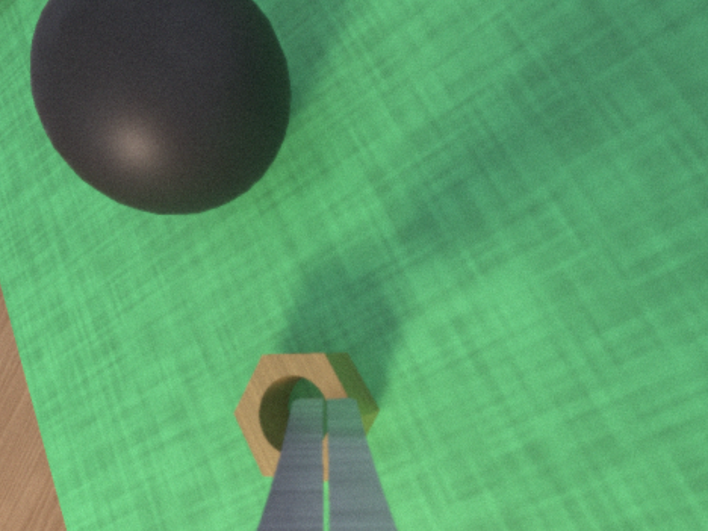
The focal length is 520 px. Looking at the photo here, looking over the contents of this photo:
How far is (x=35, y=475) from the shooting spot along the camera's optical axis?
0.188 meters

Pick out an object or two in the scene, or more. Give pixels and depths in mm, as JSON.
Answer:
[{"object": "ball", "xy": [159, 82], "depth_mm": 112}, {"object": "nut", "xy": [276, 392], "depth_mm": 144}]

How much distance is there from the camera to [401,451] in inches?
5.50

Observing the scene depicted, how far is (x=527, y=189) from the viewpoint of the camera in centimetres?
13.8

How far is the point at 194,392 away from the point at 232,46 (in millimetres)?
106

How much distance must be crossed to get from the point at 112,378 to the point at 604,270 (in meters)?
0.160

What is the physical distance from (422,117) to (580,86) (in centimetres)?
4.1

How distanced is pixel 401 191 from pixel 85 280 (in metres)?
0.124

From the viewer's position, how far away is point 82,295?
190 millimetres

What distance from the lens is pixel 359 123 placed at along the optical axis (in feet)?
0.519

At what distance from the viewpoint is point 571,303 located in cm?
13.0

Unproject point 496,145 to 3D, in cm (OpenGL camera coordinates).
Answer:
(3.8, 3.2, -14.3)

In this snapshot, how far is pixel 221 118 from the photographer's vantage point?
0.393ft

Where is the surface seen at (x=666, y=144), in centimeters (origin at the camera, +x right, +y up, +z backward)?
(7.4, 2.9, -12.8)

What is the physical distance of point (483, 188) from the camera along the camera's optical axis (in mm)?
142
